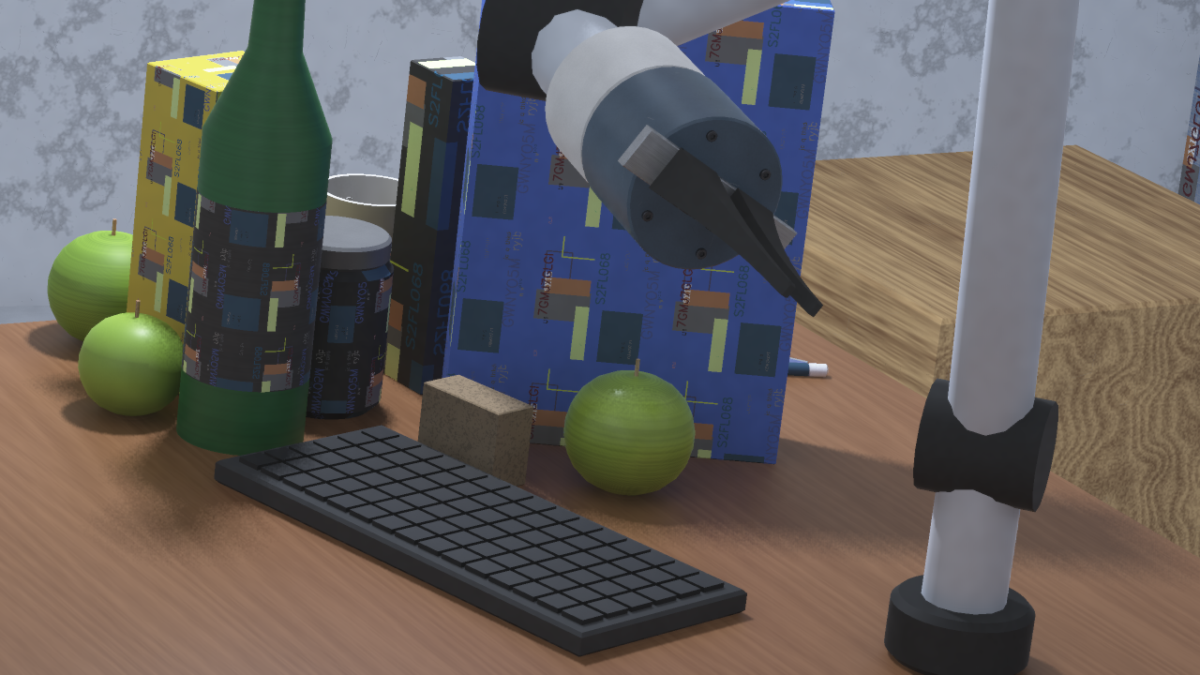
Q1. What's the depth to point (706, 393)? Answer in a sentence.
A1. I'd estimate 2.78 meters.

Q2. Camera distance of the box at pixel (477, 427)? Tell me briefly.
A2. Close to 2.69 meters.

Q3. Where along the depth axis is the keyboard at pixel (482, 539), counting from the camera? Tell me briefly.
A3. Somewhere near 2.58 meters.

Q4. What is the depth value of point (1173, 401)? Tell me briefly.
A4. Roughly 4.05 meters from the viewpoint.

